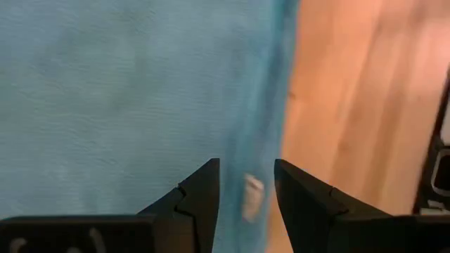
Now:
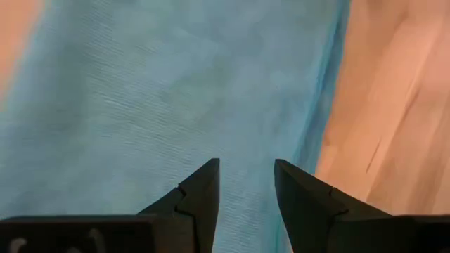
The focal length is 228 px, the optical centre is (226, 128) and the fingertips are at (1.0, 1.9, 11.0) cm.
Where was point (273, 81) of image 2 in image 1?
[214, 23]
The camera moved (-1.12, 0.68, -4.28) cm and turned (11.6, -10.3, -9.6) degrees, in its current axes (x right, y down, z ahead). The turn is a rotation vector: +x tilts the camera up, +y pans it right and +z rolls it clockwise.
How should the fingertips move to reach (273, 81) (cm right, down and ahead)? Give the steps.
Same point in image 1: (214, 23)
Lens distortion: small
Without the rotation = (214, 23) rotated by (-11.6, 10.3, 9.6) degrees = (268, 77)
Parallax in x = 268 - 273 = -5 px, too small to triangulate
Estimated depth: about 17.2 cm
Right of the camera = (x - centre x) * depth / focal length = (273 - 226) * 17.2 / 228 = 3.5 cm
Down from the camera = (y - centre y) * depth / focal length = (81 - 128) * 17.2 / 228 = -3.5 cm
Offset = (right, down, depth) - fingertips = (3.5, -3.5, 17.2) - (1.0, 1.9, 11.0) = (2.5, -5.4, 6.2) cm
Would closing now pinch that exact spot? no
